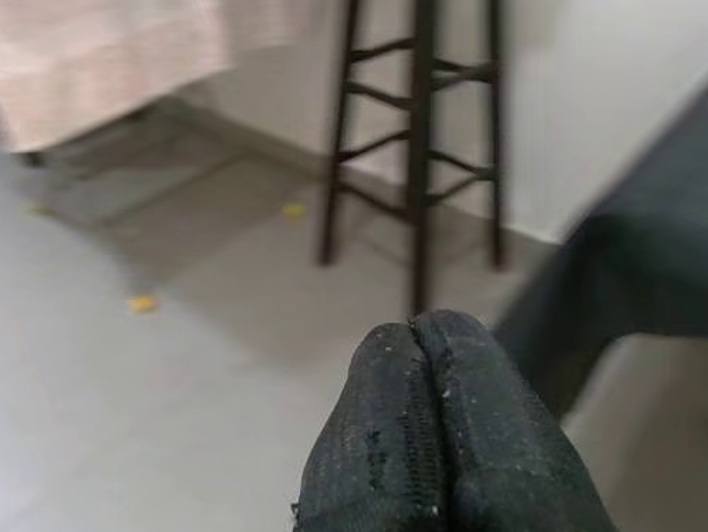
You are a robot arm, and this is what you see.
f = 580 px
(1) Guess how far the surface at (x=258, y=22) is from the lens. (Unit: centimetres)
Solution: 98.1 centimeters.
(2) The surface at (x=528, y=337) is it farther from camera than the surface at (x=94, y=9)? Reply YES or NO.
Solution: NO.
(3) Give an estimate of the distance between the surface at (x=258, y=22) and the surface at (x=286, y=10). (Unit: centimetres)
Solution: 6.7 centimeters.
